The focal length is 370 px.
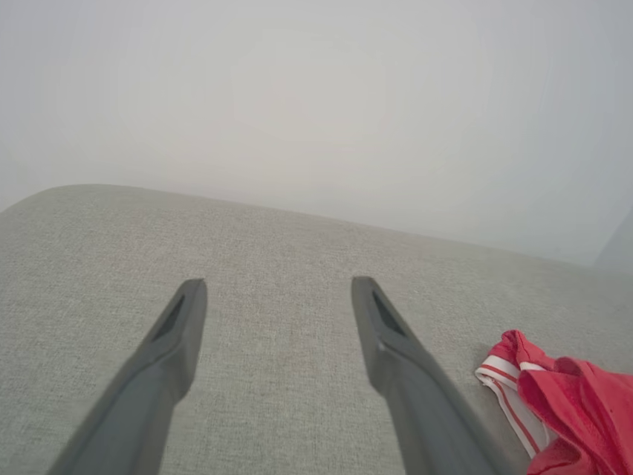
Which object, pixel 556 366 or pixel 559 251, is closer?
pixel 556 366

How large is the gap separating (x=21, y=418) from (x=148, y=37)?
0.504 m

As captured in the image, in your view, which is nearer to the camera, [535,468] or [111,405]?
[111,405]

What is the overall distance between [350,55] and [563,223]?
0.533m

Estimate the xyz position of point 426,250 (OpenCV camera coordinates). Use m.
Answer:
(0.114, 0.014, 0.397)

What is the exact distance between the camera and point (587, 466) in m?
0.198

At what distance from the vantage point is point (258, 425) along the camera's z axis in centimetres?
21.5

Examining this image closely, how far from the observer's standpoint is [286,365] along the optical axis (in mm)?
251

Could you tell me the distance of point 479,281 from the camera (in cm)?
36.4

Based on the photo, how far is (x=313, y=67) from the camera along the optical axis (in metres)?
0.542

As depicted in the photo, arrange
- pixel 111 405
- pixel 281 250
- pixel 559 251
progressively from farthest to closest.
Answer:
pixel 559 251 → pixel 281 250 → pixel 111 405

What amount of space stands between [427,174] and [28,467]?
634 millimetres

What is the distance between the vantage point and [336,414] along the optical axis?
0.231 m

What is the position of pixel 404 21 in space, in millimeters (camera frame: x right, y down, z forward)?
(126, -310, 522)

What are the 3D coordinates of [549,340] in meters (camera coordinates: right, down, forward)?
(0.189, 0.083, 0.311)

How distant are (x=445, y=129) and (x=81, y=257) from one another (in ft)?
1.830

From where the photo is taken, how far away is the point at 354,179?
2.118 ft

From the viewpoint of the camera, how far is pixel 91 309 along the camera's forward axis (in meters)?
0.260

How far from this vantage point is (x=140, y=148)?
575 mm

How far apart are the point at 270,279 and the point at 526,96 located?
538mm

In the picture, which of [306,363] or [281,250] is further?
[281,250]

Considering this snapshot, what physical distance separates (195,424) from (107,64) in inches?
20.95

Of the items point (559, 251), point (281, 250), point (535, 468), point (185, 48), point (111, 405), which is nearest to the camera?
point (111, 405)
